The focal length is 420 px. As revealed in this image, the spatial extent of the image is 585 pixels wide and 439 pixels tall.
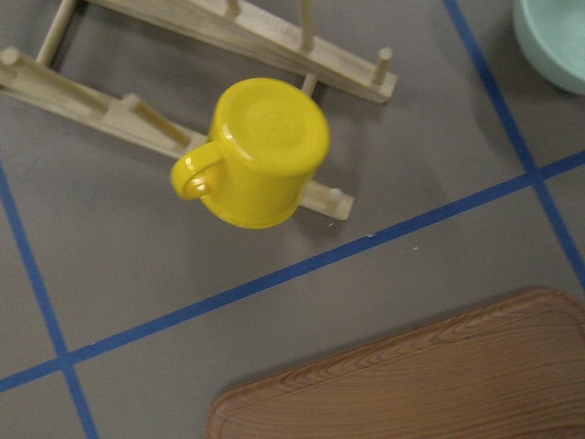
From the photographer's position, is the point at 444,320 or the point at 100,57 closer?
the point at 444,320

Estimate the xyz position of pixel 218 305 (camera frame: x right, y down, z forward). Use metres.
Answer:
(-0.059, 0.067, 0.338)

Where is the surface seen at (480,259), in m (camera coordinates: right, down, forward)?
(0.146, 0.029, 0.329)

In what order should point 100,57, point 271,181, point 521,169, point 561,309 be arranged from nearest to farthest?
point 271,181, point 561,309, point 521,169, point 100,57

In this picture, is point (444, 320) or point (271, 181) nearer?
point (271, 181)

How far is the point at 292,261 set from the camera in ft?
1.107

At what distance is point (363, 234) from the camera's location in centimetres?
33.6

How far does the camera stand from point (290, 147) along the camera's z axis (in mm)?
234

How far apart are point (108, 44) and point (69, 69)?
0.130 feet

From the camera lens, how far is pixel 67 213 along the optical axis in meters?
0.350

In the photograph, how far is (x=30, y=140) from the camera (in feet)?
1.165

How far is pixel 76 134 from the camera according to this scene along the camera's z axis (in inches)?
13.92

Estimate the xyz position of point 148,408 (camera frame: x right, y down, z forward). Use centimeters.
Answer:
(-11.4, 14.8, 33.5)

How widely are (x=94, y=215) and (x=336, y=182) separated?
0.200 m

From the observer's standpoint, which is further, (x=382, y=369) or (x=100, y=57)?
(x=100, y=57)

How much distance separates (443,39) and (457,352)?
245 millimetres

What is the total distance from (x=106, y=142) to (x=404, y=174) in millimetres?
245

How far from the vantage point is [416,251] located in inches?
13.09

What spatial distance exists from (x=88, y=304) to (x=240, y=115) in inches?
8.54

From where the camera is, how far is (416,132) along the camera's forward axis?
0.339 metres

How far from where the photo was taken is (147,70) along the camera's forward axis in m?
0.351

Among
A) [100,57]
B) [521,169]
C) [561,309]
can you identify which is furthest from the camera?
[100,57]

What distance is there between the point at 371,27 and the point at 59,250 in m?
0.314
